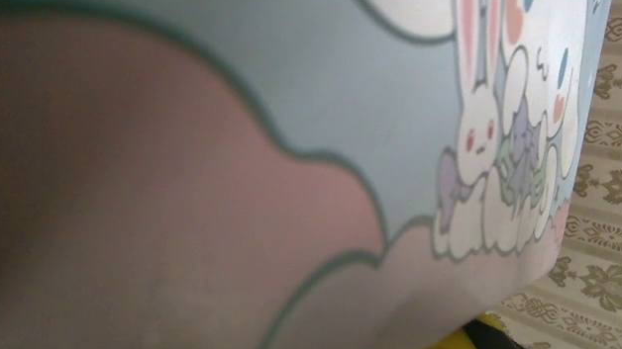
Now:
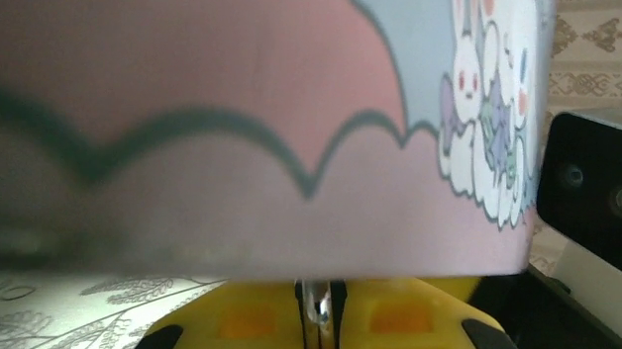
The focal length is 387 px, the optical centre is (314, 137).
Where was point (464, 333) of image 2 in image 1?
on the gripper
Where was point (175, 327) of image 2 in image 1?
on the gripper
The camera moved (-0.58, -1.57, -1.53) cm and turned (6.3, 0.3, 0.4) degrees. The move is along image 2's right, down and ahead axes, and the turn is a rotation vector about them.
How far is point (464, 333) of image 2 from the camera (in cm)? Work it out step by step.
Match in image 1: it moves with the camera, so can't triangulate
Depth: about 6.0 cm
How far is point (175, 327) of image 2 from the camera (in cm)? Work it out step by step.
Match in image 1: it moves with the camera, so can't triangulate
Depth: about 6.3 cm
